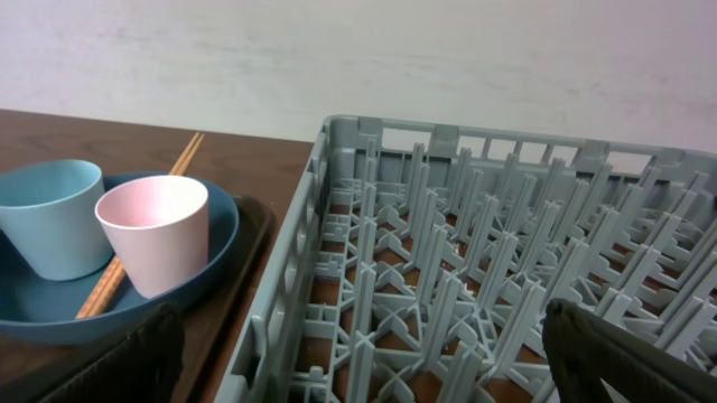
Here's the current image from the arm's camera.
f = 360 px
> Which side of the image, right or left, is farther from the brown serving tray located at column 24, row 356?
right
> Scanning the gripper left-to-right across the camera view, does it line up with the light blue cup located at column 50, row 190 before or after crossing where it is now?
before
